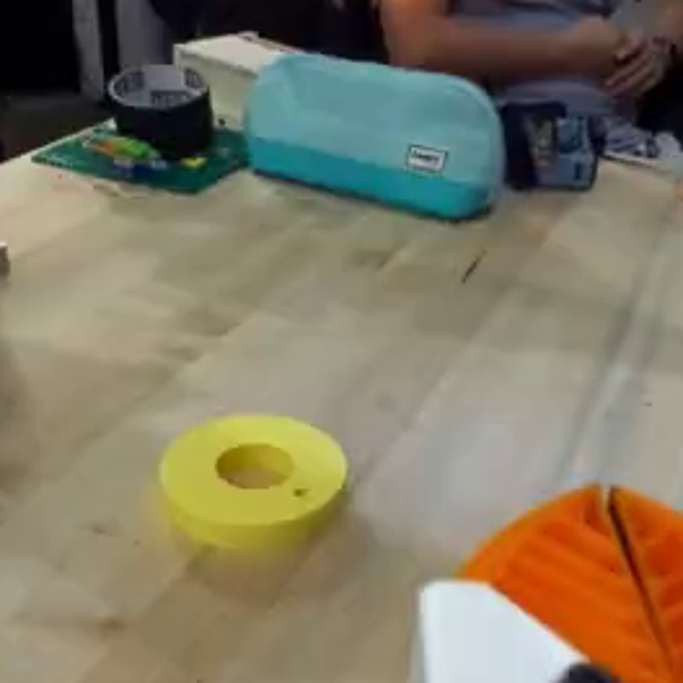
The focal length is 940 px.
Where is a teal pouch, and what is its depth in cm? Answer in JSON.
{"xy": [379, 133], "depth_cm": 76.4}
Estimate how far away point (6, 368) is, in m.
0.54
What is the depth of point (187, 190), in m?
0.78
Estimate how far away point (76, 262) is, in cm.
66.1
